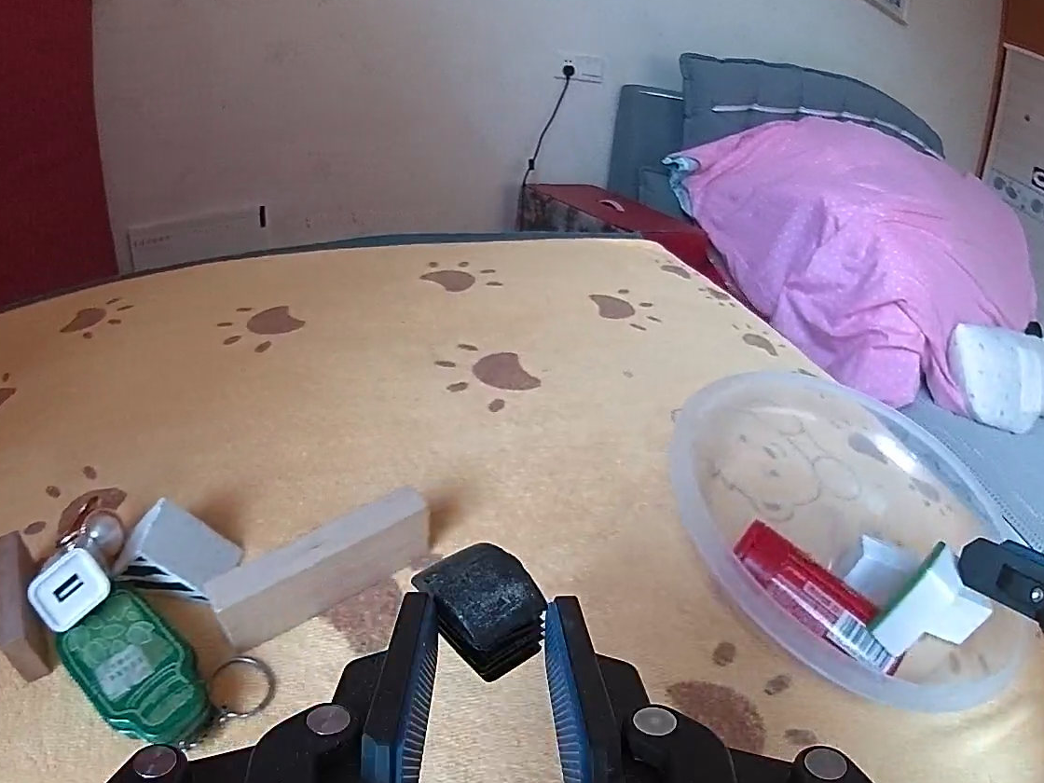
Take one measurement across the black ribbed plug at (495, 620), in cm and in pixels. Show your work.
Physical span ≈ 3.0 cm
Opposite edges: (453, 554), (523, 662)
Apparent span = sqrt((523 - 453)^2 + (662 - 554)^2) = 129 px
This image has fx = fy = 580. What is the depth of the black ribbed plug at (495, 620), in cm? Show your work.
Distance = focal length * physical span / apparent span = 580 * 3.0 / 129 = 13.5 cm
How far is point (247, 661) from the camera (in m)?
0.189
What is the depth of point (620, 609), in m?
0.225
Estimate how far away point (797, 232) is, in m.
1.132
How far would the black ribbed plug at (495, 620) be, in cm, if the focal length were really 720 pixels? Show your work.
Distance = focal length * physical span / apparent span = 720 * 3.0 / 129 = 16.7 cm
